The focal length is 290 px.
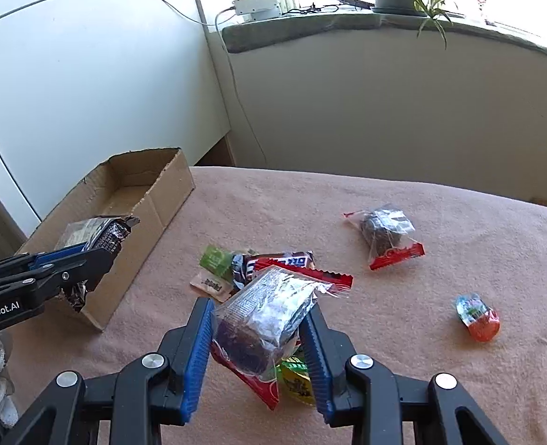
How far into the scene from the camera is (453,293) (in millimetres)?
215

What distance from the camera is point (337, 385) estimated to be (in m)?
0.068

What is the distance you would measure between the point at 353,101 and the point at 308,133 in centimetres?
16.3

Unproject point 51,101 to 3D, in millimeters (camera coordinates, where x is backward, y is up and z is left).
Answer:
(-348, 208, 364)

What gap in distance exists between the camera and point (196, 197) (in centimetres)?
39.2

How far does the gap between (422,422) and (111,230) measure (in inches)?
8.08

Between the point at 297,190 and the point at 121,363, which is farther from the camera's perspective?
the point at 297,190

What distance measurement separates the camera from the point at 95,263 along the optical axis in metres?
0.165

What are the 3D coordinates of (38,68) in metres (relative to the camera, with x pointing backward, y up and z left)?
(-0.304, 0.260, 0.374)

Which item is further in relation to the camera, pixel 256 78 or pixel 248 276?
pixel 256 78

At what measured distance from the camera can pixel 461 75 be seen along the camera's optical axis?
51.2 cm

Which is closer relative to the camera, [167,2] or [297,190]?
[297,190]

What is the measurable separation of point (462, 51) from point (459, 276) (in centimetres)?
57.1

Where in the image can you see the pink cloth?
(505, 391)

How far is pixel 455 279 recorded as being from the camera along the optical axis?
0.226 metres

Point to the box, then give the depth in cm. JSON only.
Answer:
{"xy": [157, 213], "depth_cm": 32.6}

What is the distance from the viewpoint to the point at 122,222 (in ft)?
0.620

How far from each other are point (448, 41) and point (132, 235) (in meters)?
0.725

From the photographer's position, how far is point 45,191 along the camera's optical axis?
372 mm
